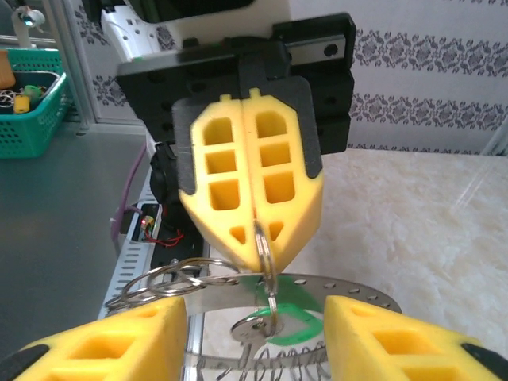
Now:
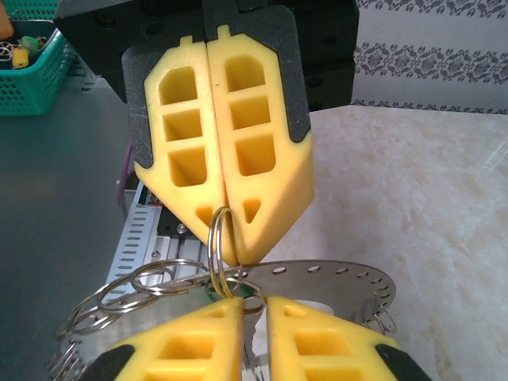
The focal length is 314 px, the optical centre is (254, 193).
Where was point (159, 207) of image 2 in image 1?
[152, 243]
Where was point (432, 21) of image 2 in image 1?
[399, 75]
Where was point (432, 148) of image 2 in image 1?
[409, 185]
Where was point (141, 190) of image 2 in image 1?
[134, 228]
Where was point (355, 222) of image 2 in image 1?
[343, 254]
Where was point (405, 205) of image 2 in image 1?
[388, 237]
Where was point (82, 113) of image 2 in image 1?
[76, 156]
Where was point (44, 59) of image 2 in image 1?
[44, 106]
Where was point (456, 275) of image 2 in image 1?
[442, 301]
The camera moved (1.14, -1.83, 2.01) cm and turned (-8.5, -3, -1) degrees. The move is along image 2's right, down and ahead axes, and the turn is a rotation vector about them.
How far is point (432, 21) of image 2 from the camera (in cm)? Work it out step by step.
Same point in image 1: (399, 75)
Lens distortion: small
Corrected for the turn = (399, 75) rotated by (8.5, 3, 1) degrees = (434, 17)
Parallax in y = 17 - 21 = -4 px, too small to triangulate
Depth by eye ≈ 60.5 cm
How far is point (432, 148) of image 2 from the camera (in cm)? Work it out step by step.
Same point in image 1: (409, 185)
Lens distortion: small
Corrected for the turn = (409, 185) rotated by (8.5, 3, 1) degrees = (433, 140)
Parallax in y = 140 - 148 = -8 px, too small to triangulate
Depth by eye ≈ 59.3 cm
